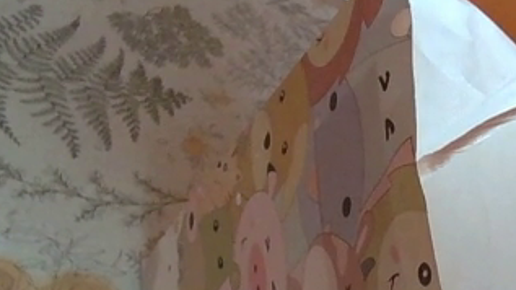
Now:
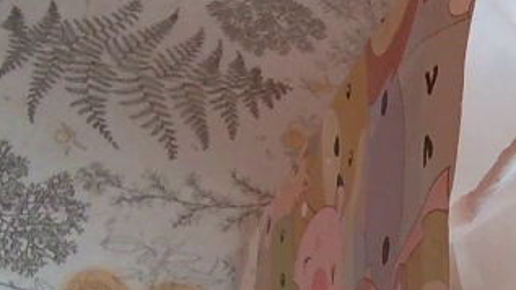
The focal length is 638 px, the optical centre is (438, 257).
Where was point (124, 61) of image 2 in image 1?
[24, 61]
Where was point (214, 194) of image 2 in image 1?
[116, 192]
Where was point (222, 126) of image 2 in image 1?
[124, 129]
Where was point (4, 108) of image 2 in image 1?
out of view
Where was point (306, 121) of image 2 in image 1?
[205, 129]
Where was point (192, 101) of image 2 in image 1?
[95, 104]
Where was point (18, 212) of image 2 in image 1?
out of view
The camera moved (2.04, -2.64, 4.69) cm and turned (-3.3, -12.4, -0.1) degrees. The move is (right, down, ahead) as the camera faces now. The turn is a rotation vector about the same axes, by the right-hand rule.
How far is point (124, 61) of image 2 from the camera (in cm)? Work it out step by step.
Same point in image 1: (24, 61)
Lens distortion: too large to triangulate
Depth by eye ≈ 36.5 cm
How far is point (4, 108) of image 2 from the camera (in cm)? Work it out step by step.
Same point in image 1: out of view, so can't triangulate
Depth by eye ≈ 33.0 cm
